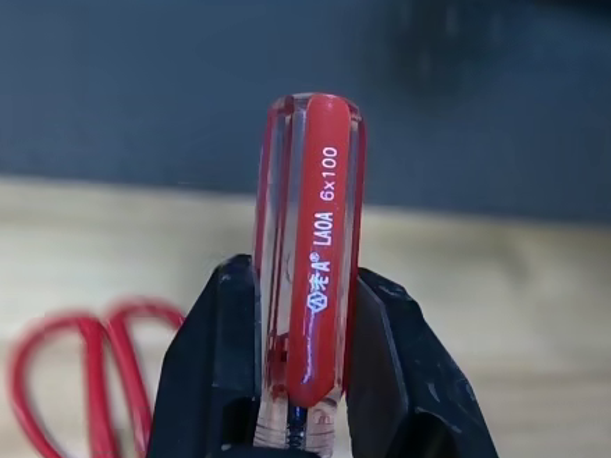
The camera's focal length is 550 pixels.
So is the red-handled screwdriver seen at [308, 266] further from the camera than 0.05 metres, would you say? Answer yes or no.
Yes
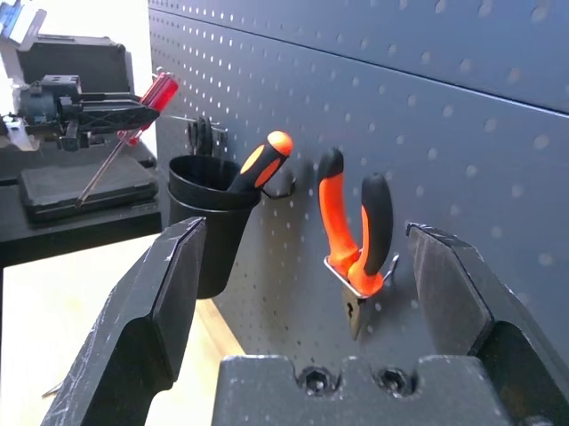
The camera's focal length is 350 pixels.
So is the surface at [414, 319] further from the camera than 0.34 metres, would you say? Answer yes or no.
No
